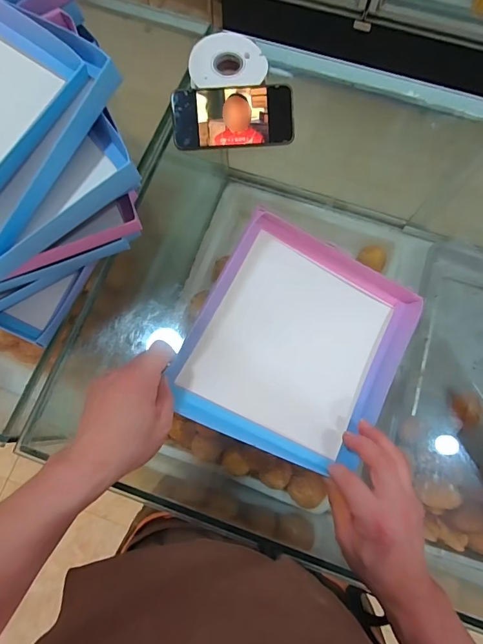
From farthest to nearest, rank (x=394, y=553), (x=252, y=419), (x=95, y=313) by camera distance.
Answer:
(x=95, y=313) > (x=252, y=419) > (x=394, y=553)

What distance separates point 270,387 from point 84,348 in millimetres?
432

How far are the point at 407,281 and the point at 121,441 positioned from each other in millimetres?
681

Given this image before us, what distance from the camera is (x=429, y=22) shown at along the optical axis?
4.648 ft

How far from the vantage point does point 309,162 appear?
1.583 meters

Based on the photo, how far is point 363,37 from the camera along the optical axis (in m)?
1.499

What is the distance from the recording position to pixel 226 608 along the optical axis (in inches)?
9.83

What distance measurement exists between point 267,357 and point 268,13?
1.723m

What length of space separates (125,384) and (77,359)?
1.321ft

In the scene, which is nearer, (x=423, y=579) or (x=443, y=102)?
(x=423, y=579)

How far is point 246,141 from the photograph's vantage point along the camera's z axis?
1.692ft

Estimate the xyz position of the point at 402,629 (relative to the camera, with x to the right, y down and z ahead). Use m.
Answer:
(0.139, 0.266, 0.329)

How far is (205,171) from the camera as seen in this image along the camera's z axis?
2.599 ft

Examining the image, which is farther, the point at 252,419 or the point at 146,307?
the point at 146,307

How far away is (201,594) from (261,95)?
0.550m

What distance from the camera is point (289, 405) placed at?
16.80 inches

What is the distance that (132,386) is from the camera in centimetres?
34.6

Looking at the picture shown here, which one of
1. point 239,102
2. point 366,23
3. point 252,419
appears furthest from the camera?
point 366,23

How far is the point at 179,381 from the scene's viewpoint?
1.363 feet

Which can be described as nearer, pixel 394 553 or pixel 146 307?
pixel 394 553

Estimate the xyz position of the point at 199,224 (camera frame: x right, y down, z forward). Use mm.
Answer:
(-92, -217, 843)

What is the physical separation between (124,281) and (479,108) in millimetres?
645

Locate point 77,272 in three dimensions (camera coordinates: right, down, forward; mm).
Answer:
(-198, -60, 461)
